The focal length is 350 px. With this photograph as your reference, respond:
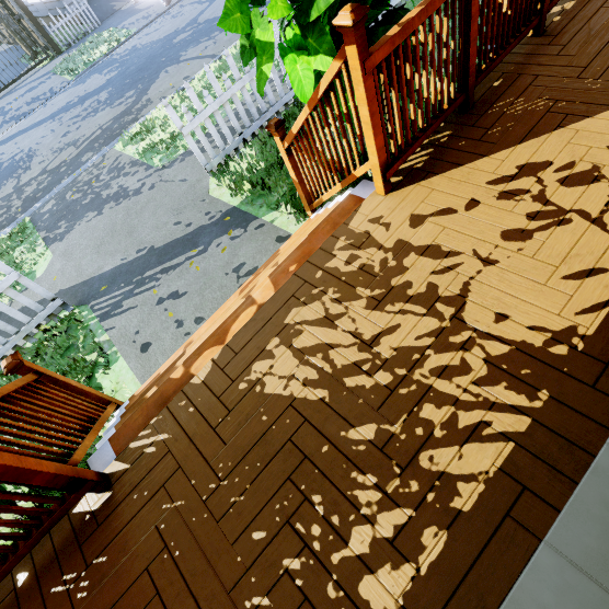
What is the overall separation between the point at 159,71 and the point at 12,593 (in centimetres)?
1146

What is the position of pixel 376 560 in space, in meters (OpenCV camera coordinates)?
(0.32, 1.15, 1.50)

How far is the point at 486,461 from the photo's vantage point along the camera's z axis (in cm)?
156

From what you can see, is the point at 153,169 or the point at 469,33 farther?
the point at 153,169

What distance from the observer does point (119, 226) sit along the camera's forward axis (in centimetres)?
580

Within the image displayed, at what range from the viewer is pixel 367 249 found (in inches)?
99.8

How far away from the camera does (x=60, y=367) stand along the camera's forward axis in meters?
4.29

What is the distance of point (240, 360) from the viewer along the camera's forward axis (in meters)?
2.37

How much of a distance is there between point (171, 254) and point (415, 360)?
3854 mm

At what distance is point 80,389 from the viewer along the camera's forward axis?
9.92 feet

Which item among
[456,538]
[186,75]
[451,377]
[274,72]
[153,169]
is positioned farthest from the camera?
[186,75]

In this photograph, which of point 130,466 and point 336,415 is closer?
point 336,415

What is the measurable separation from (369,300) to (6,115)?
1670 cm

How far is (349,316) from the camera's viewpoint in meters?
2.27

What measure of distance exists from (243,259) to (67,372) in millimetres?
2470

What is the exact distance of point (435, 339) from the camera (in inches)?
78.0

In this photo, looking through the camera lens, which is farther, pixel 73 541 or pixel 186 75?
pixel 186 75

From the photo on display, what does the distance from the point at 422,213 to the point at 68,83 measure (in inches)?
604

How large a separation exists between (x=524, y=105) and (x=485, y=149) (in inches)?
21.4

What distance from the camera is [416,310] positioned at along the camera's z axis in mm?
2124

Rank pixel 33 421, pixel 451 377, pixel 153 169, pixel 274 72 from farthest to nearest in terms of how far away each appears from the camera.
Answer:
1. pixel 153 169
2. pixel 274 72
3. pixel 33 421
4. pixel 451 377

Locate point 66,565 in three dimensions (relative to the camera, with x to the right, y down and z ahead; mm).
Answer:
(-1378, 1518, 1979)

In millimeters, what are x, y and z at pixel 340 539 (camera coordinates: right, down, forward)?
(169, 1112, 1590)
